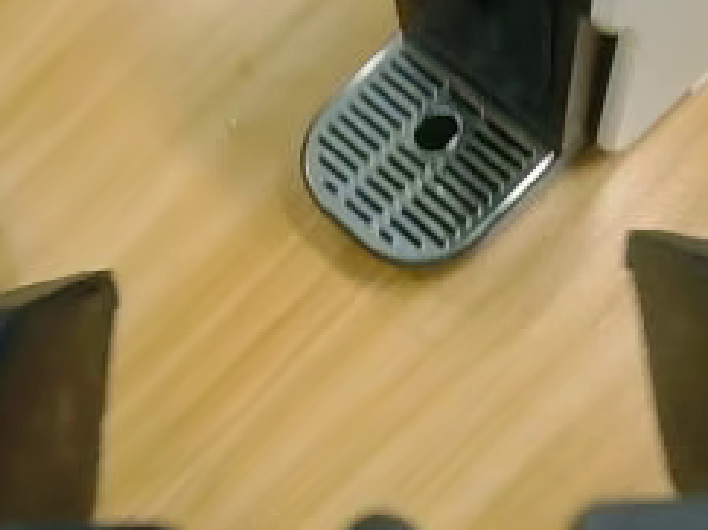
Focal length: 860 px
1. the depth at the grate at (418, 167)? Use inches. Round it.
13 inches
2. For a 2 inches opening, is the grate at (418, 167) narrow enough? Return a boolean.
False
